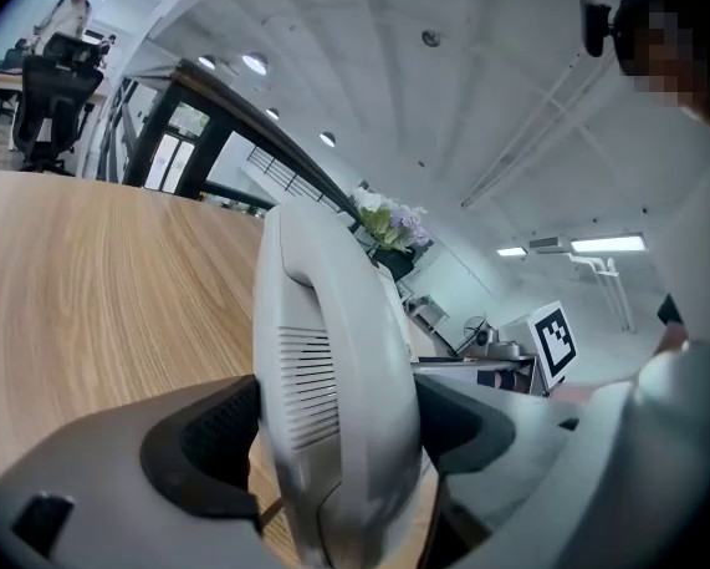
What is the distance between the camera and the spot at (505,245), in m? No need to be exact. Leave out the unit.

4.6

Which of the spot at (225,311) and the spot at (327,115) is the camera farther from?

spot at (327,115)

Out of the spot at (304,343) and the spot at (464,333), which one is the farther away?

spot at (464,333)

Distance from camera to the spot at (396,196): does it exceed 3 metres? Return a boolean.

true

